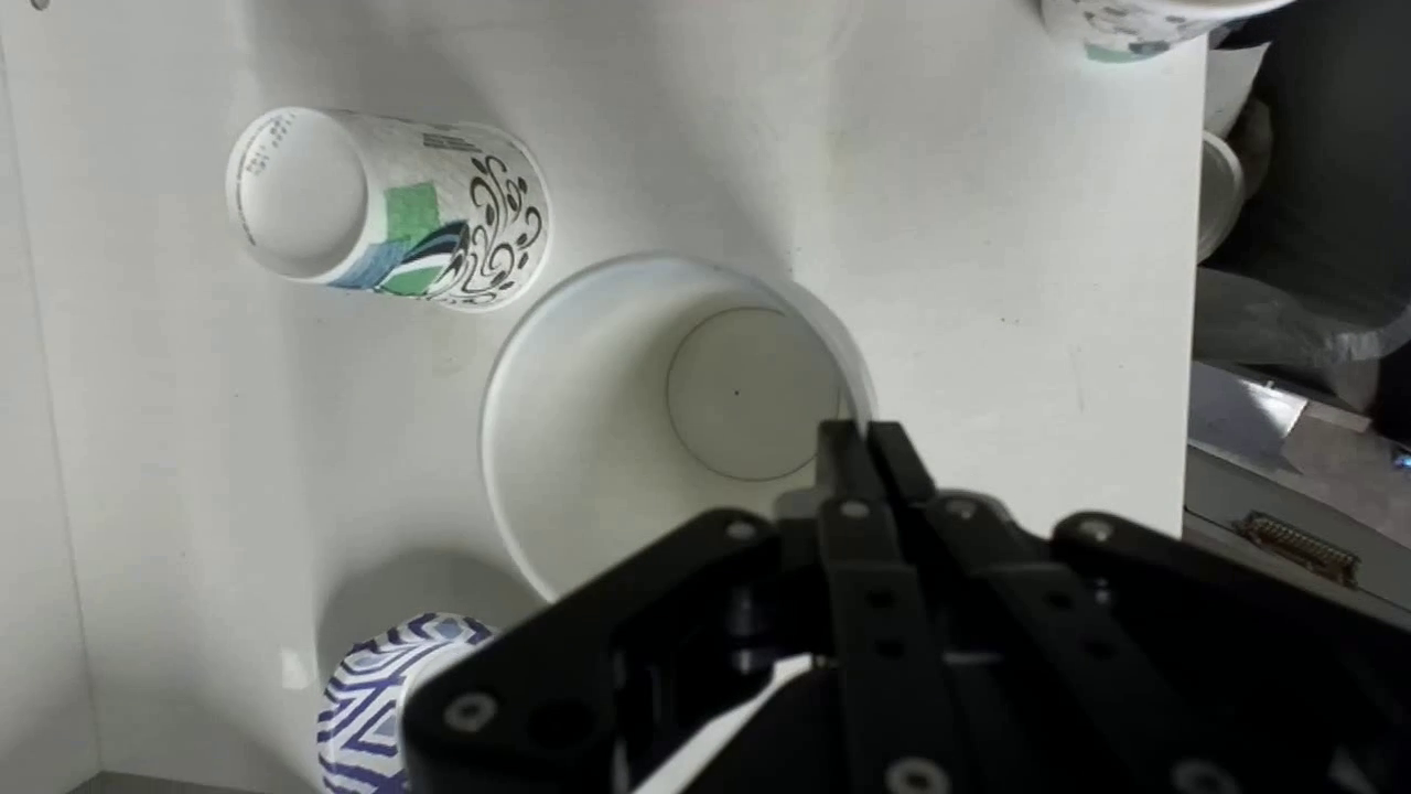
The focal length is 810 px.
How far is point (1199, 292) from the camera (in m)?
0.63
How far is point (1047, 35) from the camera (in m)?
0.32
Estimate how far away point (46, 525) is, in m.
0.47
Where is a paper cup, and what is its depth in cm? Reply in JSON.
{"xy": [384, 205], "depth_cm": 27.9}
